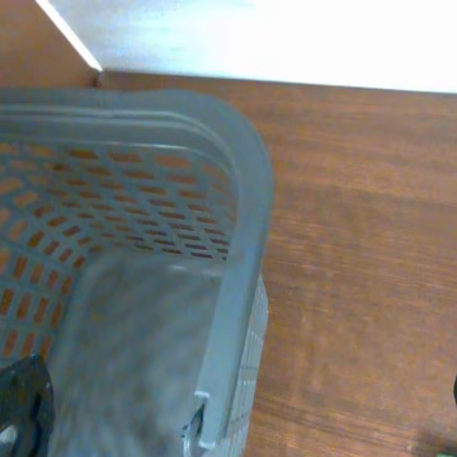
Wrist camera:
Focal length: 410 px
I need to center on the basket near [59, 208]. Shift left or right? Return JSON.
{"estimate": "left"}
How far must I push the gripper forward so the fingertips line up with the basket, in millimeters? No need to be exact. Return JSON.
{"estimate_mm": 301}
